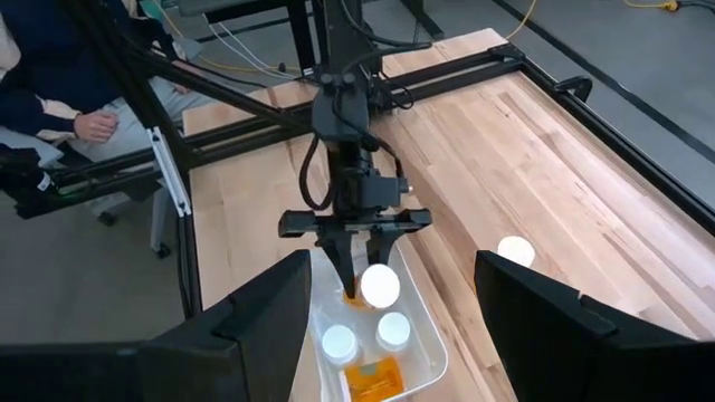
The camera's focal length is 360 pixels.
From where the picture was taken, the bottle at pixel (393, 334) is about 40.3 centimeters away.
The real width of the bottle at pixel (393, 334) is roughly 3.7 centimeters.
